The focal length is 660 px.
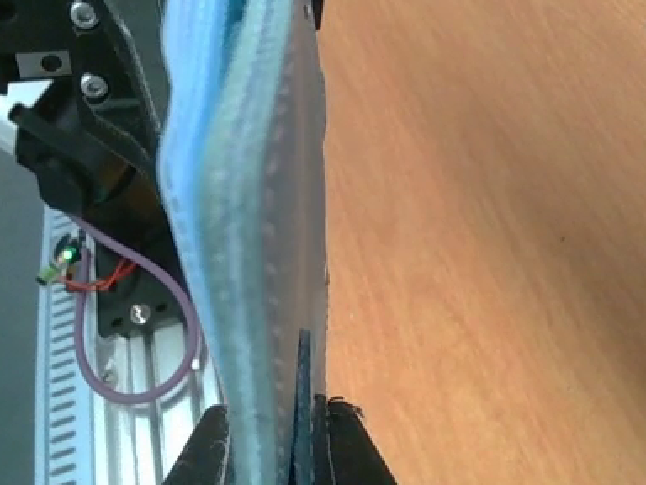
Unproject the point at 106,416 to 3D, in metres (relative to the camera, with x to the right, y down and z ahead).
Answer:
(-0.145, 0.117, 0.440)

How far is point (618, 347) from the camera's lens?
1.315 ft

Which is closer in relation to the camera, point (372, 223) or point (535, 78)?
point (372, 223)

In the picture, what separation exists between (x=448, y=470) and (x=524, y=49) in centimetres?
34.4

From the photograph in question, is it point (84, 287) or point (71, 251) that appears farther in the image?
point (71, 251)

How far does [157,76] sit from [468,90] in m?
0.45

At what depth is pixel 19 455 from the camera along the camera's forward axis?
17.19 inches

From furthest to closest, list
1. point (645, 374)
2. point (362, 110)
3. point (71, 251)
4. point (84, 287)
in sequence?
point (362, 110) → point (71, 251) → point (84, 287) → point (645, 374)

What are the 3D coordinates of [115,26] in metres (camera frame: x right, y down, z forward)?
(-0.043, -0.045, 0.131)

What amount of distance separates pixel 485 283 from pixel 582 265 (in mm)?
61

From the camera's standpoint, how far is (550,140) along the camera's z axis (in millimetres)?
493

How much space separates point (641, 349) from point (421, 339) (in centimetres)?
12.5

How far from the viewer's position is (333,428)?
0.274ft

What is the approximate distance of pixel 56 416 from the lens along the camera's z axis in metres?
0.45

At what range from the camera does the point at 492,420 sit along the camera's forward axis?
392 mm

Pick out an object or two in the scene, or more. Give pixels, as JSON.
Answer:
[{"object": "holder", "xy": [244, 143]}]

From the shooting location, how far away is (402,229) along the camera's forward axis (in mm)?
476

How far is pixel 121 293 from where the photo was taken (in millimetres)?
480
